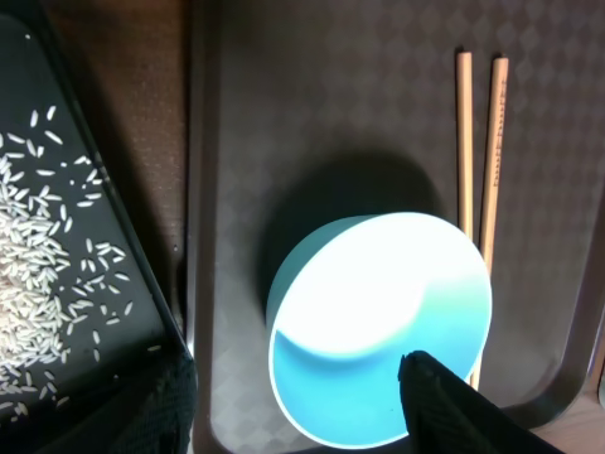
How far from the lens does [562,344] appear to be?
314 millimetres

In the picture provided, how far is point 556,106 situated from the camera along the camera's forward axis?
0.260 metres

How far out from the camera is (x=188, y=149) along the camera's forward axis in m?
0.188

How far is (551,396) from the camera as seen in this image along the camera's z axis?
31.6cm

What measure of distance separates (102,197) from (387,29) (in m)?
0.160

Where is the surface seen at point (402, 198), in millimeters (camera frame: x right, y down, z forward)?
(57, -16, 235)

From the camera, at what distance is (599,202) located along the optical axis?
292 millimetres

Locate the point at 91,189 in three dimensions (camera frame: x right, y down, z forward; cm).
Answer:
(-9.2, -1.6, 17.6)

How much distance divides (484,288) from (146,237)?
0.560 feet

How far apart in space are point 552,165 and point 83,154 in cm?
27.5

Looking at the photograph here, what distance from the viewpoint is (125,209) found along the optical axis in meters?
0.184

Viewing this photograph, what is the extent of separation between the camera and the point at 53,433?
0.184 meters

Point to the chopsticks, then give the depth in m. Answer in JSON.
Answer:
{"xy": [465, 150], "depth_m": 0.239}

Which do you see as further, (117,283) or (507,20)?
(507,20)

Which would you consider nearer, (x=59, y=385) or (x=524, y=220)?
(x=59, y=385)

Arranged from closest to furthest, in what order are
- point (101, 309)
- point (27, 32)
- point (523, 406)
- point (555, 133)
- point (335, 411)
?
point (27, 32) < point (101, 309) < point (335, 411) < point (555, 133) < point (523, 406)

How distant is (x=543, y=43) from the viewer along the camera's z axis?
0.245m

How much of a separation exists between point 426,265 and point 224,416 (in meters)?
0.141
